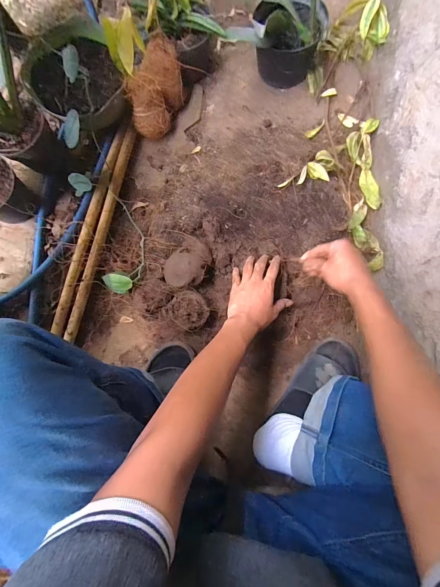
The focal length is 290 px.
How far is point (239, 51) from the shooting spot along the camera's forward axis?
661mm

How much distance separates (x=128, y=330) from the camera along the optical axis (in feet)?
2.06

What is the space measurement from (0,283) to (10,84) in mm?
396

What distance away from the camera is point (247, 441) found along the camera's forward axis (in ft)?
1.88

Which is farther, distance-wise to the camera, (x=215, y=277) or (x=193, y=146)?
(x=193, y=146)

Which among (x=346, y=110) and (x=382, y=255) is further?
(x=346, y=110)

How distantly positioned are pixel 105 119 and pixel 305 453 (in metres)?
0.73

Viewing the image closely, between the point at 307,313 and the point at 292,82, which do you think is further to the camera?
the point at 292,82

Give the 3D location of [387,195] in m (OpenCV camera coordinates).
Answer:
(0.339, -0.198, 0.584)

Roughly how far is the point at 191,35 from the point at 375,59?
41.1 centimetres

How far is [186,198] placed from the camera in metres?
0.60

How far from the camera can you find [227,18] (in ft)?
2.32

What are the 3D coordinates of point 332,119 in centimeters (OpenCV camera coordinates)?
(25.0, -38.7, 64.4)

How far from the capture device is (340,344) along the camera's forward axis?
562 millimetres

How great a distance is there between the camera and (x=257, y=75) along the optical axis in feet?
2.18

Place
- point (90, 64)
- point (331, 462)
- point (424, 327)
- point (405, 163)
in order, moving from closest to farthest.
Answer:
point (331, 462)
point (424, 327)
point (405, 163)
point (90, 64)

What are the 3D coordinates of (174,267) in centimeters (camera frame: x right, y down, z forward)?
(-8.6, -5.0, 55.3)

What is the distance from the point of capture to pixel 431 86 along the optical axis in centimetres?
48.4

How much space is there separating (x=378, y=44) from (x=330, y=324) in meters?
0.63

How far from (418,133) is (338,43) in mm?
325

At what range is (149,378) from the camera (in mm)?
502

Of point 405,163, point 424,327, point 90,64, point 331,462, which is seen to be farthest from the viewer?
point 90,64

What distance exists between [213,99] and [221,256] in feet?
1.28
